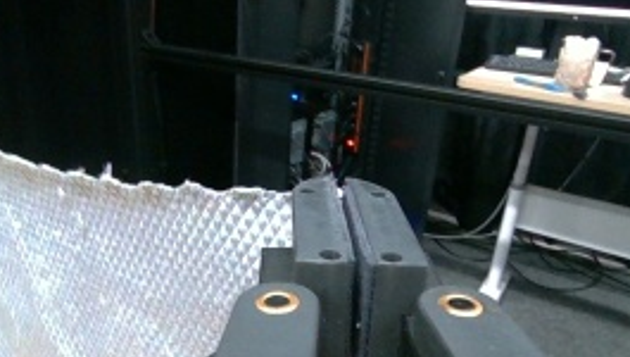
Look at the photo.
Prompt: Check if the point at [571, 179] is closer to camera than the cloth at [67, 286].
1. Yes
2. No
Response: 2

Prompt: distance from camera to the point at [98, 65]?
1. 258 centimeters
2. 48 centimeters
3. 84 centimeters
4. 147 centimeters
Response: 4

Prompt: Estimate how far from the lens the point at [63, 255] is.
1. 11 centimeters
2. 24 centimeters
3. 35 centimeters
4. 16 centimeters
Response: 4

